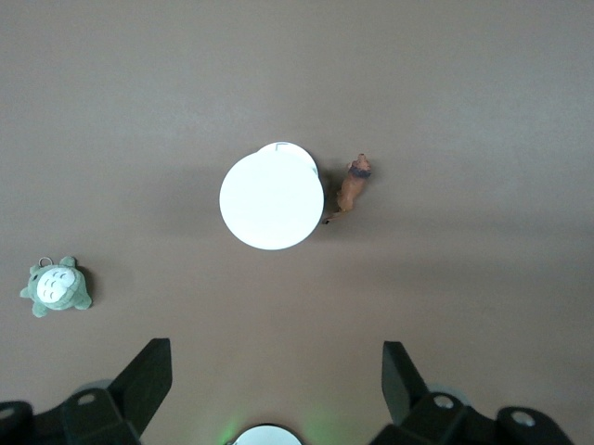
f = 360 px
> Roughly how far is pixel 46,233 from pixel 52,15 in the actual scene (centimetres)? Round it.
That's roughly 36 centimetres.
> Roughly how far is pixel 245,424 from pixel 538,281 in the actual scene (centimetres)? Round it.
That's roughly 61 centimetres.
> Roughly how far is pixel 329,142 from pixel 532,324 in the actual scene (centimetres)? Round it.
That's roughly 50 centimetres.
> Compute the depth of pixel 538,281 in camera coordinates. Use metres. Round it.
It's about 0.64 metres away.
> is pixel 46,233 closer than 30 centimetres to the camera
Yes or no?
no
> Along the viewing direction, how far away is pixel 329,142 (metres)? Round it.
Somewhere near 0.60 metres.
